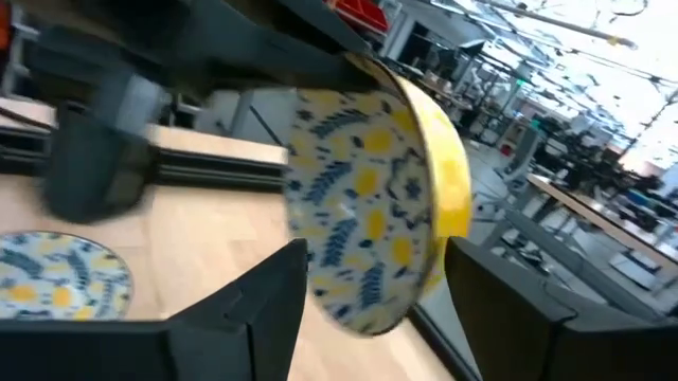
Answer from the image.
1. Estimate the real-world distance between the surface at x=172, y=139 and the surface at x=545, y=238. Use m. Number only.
2.790
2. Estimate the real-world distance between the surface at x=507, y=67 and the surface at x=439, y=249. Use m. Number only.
5.731
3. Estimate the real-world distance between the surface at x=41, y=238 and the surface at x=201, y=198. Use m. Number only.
0.213
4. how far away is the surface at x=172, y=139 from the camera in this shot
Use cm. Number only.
55.8
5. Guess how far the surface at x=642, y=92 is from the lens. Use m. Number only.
3.744
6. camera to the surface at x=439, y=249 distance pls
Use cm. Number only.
11.5
